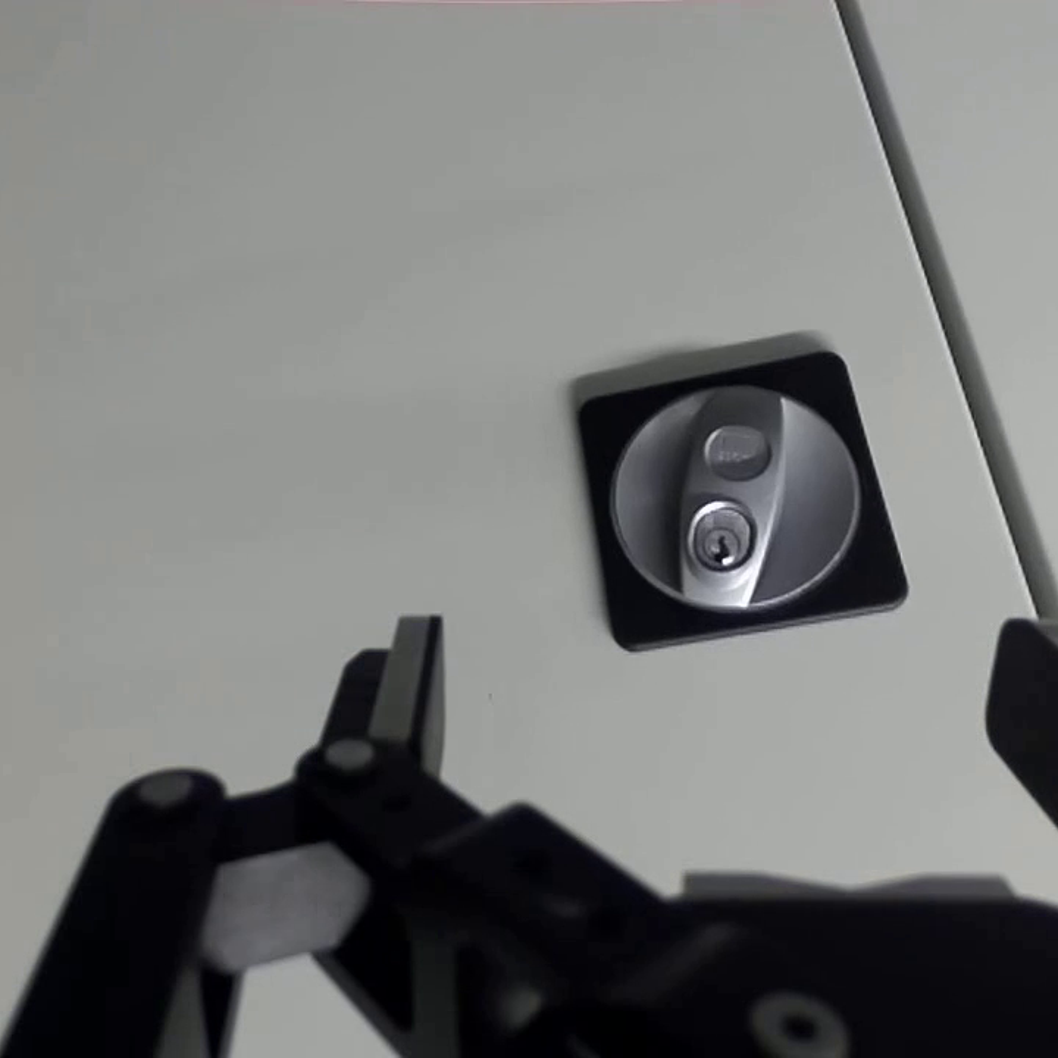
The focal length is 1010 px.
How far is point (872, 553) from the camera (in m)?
0.298
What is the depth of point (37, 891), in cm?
31.3
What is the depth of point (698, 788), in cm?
28.6
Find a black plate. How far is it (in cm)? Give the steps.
Pixel: (870, 570)
Opposite edges: (591, 514), (875, 467)
Apparent size = sqrt((875 - 591)^2 + (514 - 467)^2) = 288 px
True size ≈ 8.8 cm
Distance from the camera = focal length * true size / apparent size = 1010 * 8.8 / 288 = 30.9 cm
